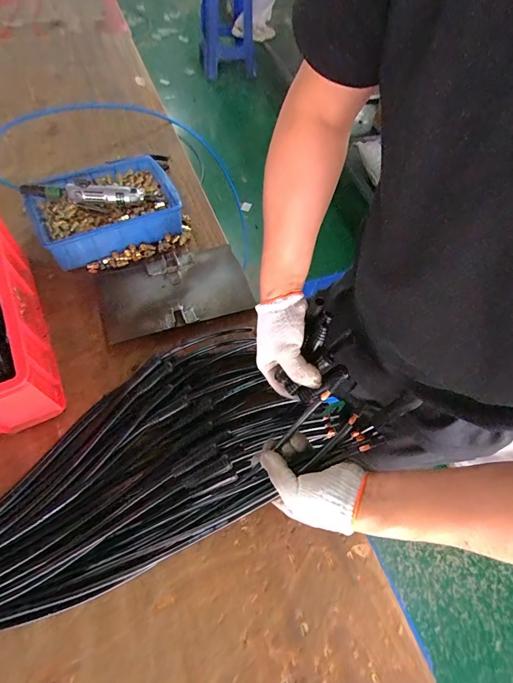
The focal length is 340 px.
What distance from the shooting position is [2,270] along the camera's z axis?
0.620 m

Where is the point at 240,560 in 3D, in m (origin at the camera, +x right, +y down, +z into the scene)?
(-0.024, 0.318, 0.493)

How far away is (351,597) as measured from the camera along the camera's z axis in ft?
1.568

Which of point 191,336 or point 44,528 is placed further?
point 191,336

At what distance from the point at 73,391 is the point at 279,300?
0.414 m

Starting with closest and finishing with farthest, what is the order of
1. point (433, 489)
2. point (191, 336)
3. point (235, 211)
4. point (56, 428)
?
point (433, 489) < point (56, 428) < point (191, 336) < point (235, 211)

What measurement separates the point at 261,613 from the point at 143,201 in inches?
30.86

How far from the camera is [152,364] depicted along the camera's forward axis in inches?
22.70

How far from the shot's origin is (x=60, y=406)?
0.573 m

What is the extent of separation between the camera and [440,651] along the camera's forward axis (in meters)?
1.040

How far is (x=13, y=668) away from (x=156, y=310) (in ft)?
1.770

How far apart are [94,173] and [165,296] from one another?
13.63 inches

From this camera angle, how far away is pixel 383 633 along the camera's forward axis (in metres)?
0.466

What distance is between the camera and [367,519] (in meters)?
0.359

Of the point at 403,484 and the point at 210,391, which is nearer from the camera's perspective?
the point at 403,484

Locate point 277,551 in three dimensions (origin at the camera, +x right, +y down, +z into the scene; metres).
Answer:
(0.031, 0.311, 0.502)

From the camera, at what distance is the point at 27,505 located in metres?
0.487

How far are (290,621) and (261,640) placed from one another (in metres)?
0.044

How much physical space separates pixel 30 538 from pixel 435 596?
119.6cm

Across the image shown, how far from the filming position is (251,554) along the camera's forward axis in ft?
1.634

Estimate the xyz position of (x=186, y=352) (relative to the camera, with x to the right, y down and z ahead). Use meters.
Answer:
(-0.124, 0.020, 0.603)

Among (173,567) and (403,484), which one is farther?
(173,567)

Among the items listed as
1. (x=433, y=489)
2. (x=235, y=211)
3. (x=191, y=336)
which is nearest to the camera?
(x=433, y=489)
